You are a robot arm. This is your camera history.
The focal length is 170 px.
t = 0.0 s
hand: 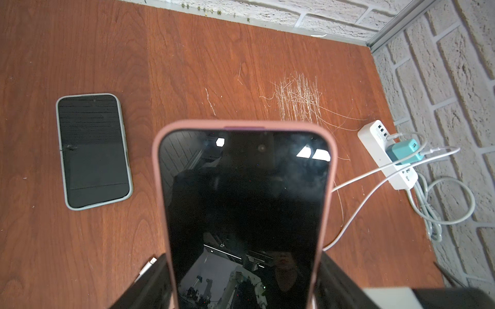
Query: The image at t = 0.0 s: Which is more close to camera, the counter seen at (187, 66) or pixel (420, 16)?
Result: counter seen at (187, 66)
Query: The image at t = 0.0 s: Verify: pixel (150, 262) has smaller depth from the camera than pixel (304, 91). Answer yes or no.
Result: Yes
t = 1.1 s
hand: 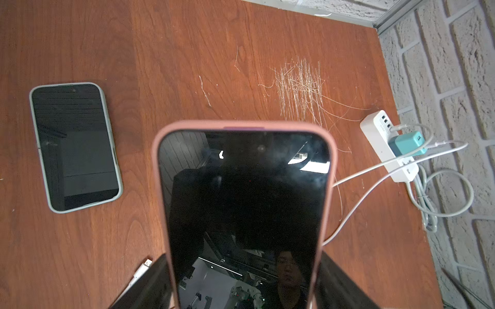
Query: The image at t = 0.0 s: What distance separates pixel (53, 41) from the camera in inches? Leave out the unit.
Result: 10.2
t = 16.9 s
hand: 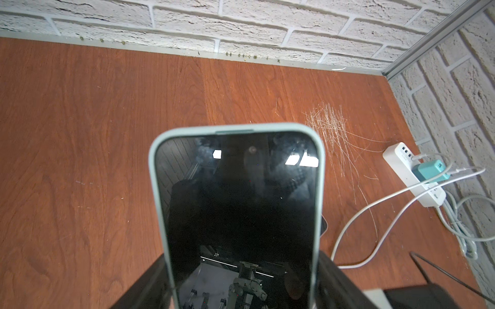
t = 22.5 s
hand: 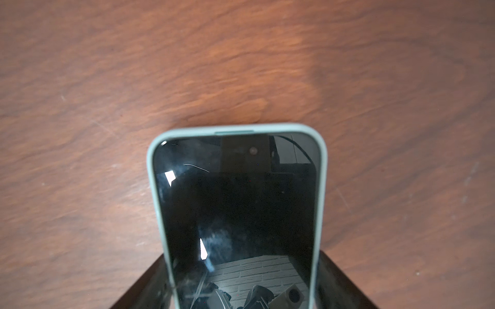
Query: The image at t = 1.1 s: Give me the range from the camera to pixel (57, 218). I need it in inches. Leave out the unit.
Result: 8.2
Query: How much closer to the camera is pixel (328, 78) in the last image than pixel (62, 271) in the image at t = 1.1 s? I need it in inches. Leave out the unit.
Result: 4.9
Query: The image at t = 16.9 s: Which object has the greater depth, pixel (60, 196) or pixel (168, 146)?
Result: pixel (60, 196)
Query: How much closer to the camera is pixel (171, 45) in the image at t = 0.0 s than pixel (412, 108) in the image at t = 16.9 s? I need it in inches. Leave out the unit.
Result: 9.5
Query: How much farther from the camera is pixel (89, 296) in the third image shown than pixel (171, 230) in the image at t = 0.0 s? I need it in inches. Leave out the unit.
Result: 6.0
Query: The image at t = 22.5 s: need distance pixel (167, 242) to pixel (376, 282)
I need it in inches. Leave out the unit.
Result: 5.3
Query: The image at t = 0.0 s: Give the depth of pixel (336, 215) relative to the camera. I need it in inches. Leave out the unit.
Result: 13.6
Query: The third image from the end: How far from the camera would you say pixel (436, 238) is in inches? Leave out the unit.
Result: 16.9
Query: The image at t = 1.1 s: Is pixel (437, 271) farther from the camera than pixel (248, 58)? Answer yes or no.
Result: Yes
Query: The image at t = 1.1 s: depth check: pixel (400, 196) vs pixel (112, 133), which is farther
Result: pixel (400, 196)
